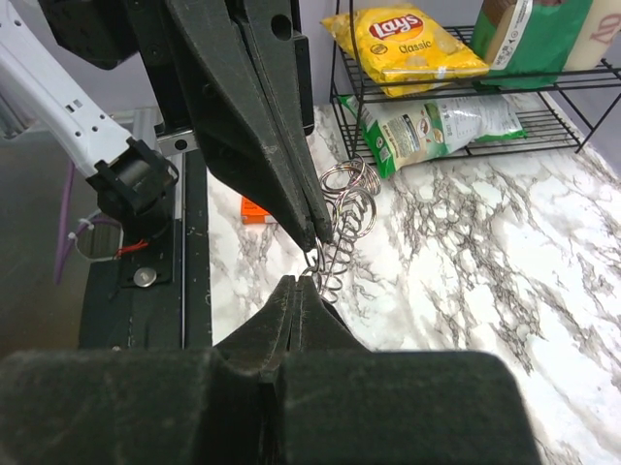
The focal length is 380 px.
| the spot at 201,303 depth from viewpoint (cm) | 50.5 |
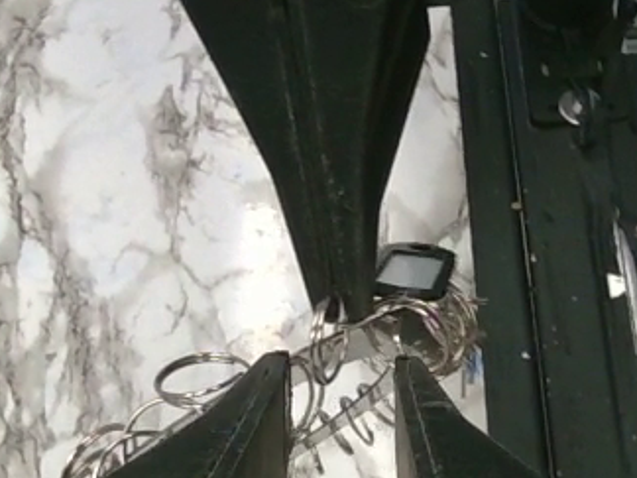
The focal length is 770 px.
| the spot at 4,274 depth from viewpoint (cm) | 52.7 |
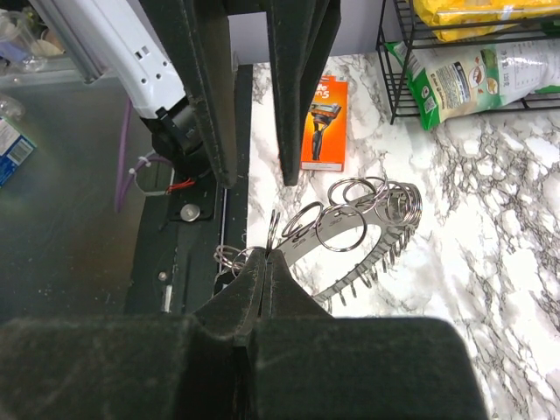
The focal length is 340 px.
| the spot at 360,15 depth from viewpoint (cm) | 62.6 |
